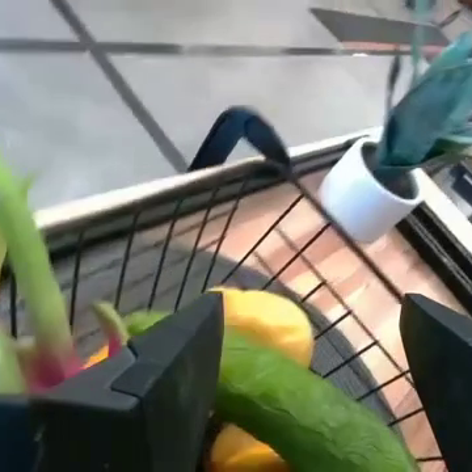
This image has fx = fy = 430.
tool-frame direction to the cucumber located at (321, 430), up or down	down
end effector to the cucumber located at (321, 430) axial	0.07 metres
